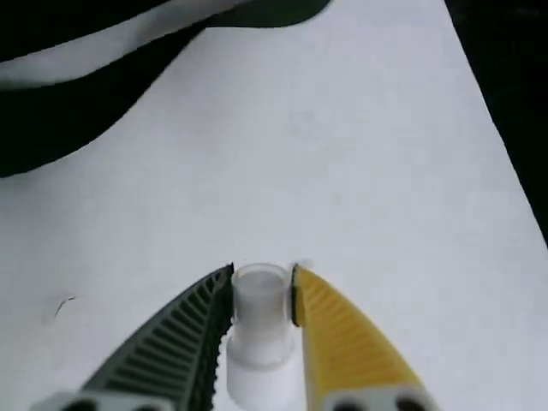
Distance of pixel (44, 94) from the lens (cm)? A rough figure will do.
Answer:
It's about 21 cm away.
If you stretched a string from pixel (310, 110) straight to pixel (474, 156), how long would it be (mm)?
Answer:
Around 159 mm.
